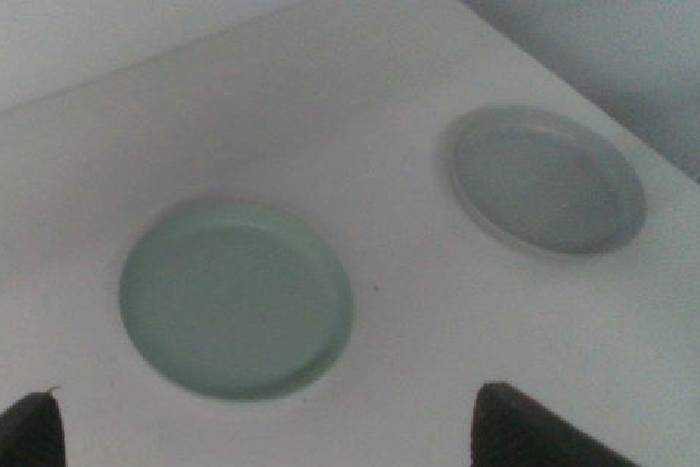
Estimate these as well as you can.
axial distance tip to the mint bowl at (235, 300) ... 0.388 meters.
left or right from the jaws to the mint bowl ... Left.
